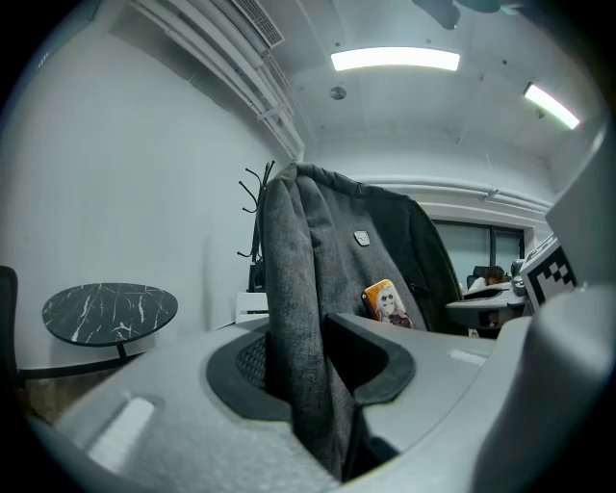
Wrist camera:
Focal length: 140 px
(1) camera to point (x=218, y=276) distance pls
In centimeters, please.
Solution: 149.8 cm.
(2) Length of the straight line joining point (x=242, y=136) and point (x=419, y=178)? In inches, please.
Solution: I'd say 88.4 in.
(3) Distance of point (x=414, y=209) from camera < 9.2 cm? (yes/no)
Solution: no
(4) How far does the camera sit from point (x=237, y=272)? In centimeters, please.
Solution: The depth is 174.2 cm.
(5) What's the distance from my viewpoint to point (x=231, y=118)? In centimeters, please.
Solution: Maybe 132.8 cm.
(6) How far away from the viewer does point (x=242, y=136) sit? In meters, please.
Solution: It's 1.542 m away.
